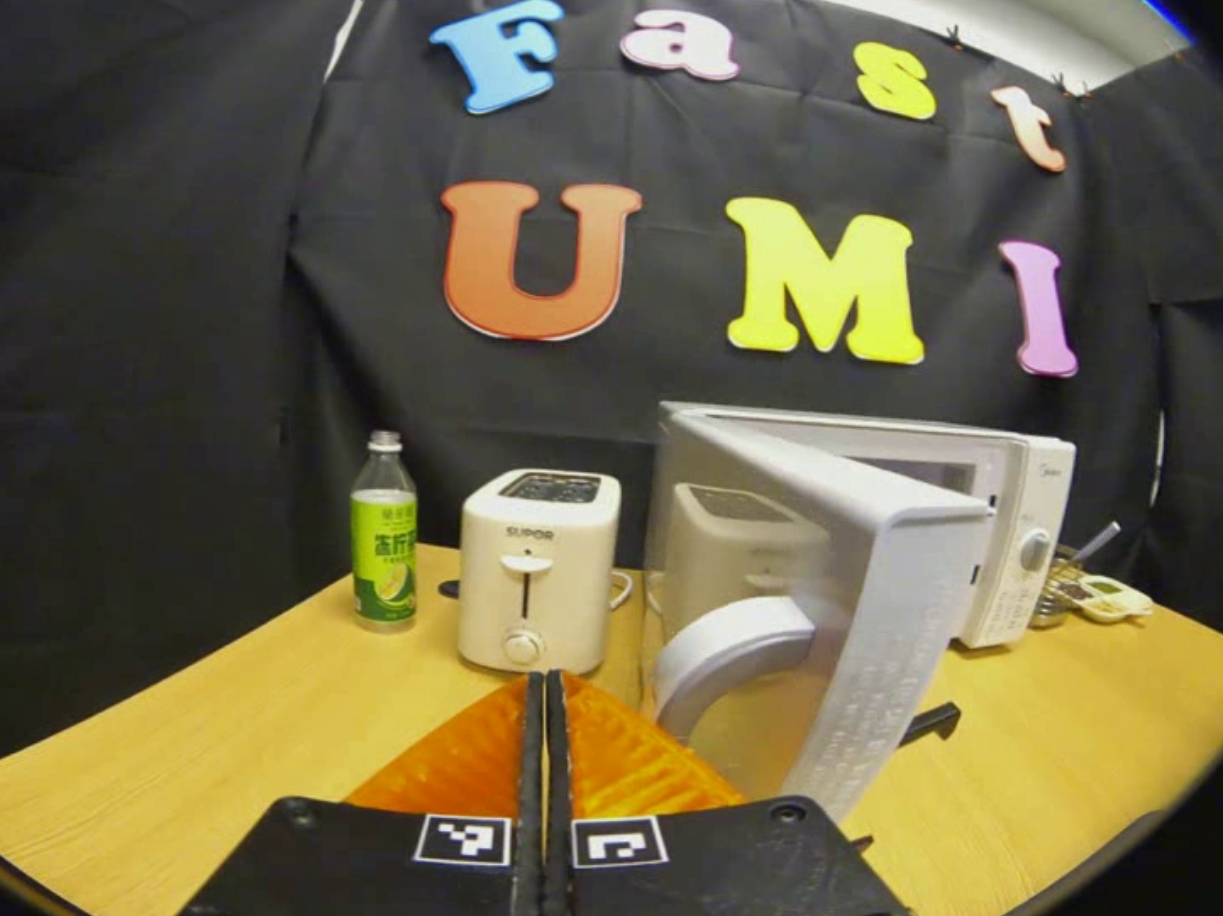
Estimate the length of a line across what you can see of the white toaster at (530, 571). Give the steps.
Physical size: about 11.8 cm
Opposite edges: (460, 566), (614, 578)
Size in the image = sqrt((614 - 460)^2 + (578 - 566)^2) = 154 px
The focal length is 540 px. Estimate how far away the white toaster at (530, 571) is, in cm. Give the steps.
Distance = focal length * physical size / size in the image = 540 * 11.8 / 154 = 41.4 cm
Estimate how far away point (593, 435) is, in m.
0.790
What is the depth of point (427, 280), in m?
0.796
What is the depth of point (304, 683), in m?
0.343
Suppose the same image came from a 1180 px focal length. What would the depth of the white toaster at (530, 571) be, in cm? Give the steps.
Distance = focal length * physical size / size in the image = 1180 * 11.8 / 154 = 90.4 cm
